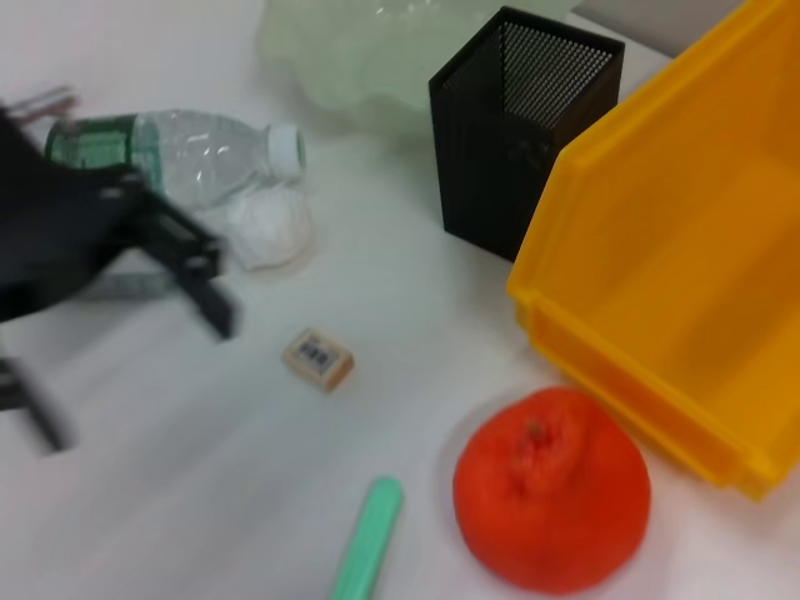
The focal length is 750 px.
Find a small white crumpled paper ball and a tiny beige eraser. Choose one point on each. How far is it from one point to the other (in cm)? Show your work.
Small white crumpled paper ball: at (271, 228), depth ≈ 43.0 cm
Tiny beige eraser: at (319, 358), depth ≈ 40.4 cm
Gap in the image plane ≈ 7.8 cm
Depth gap = 43.0 - 40.4 = 2.6 cm
Straight-line distance = √(gap in the image plane² + depth gap²) = √(7.8² + 2.6²) = 8.2 cm
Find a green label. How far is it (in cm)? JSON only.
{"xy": [105, 143], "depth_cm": 45.5}
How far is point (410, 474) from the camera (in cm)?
37.1
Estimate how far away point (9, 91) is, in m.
0.59
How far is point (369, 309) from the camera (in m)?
0.43
